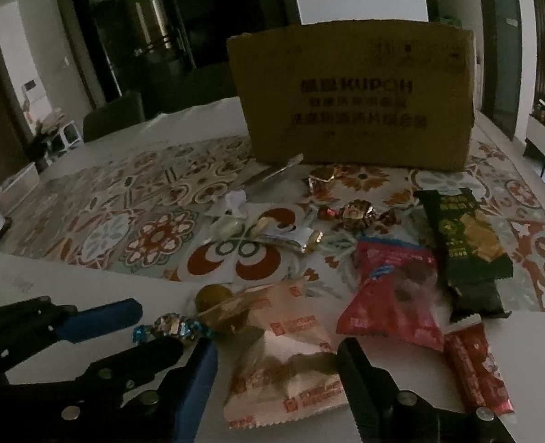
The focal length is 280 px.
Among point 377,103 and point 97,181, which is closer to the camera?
point 377,103

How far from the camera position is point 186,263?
219mm

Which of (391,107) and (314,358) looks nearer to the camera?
(314,358)

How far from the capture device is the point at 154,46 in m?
1.448

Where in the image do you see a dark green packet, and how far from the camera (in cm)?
[467, 250], 14.8 cm

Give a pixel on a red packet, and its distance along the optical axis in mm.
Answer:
[394, 305], 132 mm

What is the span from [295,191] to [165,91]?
178.6 centimetres

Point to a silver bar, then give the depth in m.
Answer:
(287, 236), 0.202 m

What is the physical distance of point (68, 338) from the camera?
12.2 centimetres

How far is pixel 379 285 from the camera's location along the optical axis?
0.464 feet

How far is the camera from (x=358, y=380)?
0.262ft

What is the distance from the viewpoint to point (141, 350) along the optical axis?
11.4 centimetres

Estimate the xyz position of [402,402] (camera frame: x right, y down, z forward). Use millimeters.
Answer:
(37, 50, 62)

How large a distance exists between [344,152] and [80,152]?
3.112 feet

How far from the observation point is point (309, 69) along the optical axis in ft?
0.762

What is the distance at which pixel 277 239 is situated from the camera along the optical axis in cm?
20.6

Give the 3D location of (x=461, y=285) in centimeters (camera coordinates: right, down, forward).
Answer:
(11.2, 3.4, 13.8)

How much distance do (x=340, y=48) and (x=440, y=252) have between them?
0.186 metres

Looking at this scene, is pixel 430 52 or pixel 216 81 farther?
pixel 216 81

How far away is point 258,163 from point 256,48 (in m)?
0.140

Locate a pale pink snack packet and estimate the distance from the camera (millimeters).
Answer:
[287, 364], 102 millimeters

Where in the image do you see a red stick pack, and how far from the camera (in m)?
(479, 369), 0.091 m
